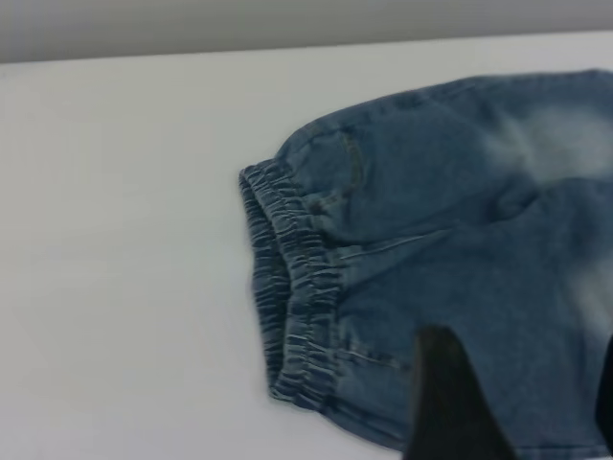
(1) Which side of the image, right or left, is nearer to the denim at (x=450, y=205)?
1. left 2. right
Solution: 2
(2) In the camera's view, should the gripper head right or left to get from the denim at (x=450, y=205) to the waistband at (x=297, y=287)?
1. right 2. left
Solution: 2
